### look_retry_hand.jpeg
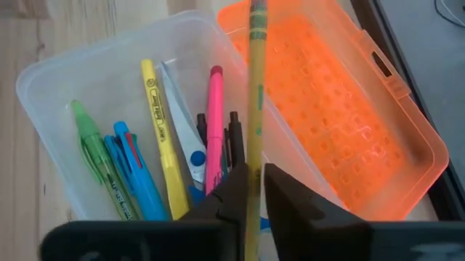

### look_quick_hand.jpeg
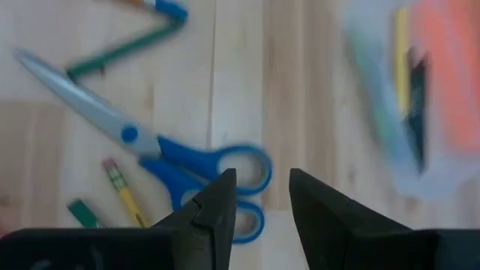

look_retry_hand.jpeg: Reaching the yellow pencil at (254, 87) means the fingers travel 0 cm left, 4 cm up and 0 cm forward.
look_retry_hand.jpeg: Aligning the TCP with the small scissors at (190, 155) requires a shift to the left.
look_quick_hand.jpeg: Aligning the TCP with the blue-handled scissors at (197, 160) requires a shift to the left.
